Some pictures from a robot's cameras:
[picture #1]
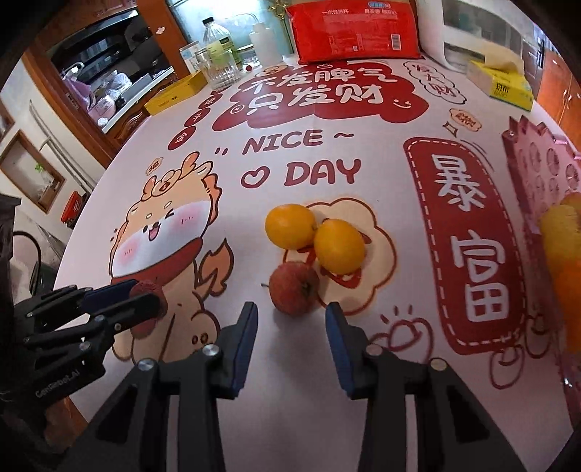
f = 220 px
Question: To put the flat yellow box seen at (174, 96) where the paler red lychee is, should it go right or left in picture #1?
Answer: Right

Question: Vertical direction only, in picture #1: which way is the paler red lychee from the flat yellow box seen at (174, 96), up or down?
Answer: Down

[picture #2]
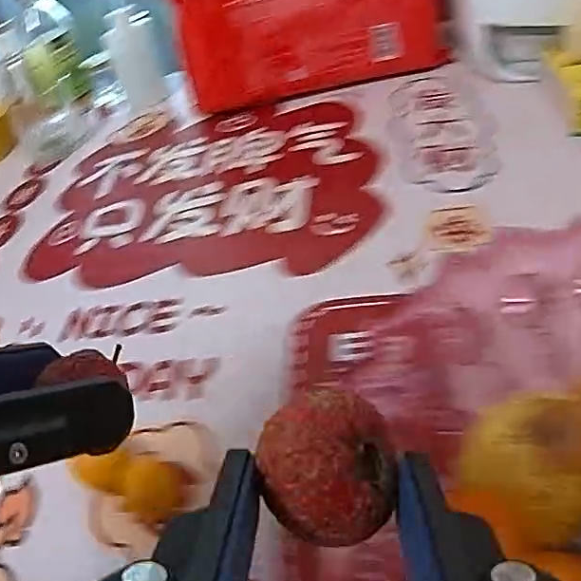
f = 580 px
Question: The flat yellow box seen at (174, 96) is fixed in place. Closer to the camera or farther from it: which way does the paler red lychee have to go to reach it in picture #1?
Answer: Farther

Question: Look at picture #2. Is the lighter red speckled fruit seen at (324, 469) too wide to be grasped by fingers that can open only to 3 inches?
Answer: No

